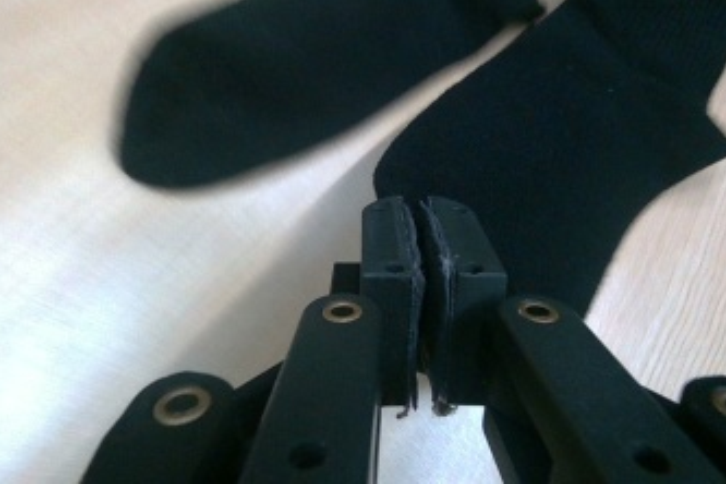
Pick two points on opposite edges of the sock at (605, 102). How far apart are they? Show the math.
True size ≈ 8.6 cm
Edge pixels: (529, 32), (685, 175)
Size in pixels = √((685 - 529)² + (175 - 32)²) = 212 px
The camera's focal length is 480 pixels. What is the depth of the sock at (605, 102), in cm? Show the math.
Distance = focal length × true size / size in pixels = 480 × 8.6 / 212 = 19.5 cm
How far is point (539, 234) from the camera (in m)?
0.162
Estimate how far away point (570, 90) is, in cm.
19.1
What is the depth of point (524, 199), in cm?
16.6
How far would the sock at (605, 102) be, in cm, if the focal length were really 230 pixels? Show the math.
Distance = focal length × true size / size in pixels = 230 × 8.6 / 212 = 9.3 cm
